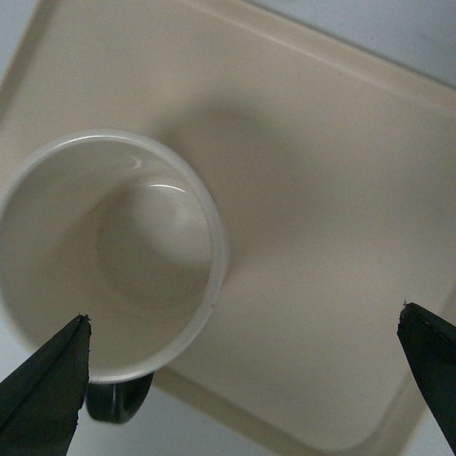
For this image, determine the depth of the handle. Roughly is fine.
156 millimetres.

From this vantage point, how far off is the mug? Roughly is fine.
227 millimetres.

What width must the gripper clear to close on the mug? Roughly is fine.
89 millimetres.

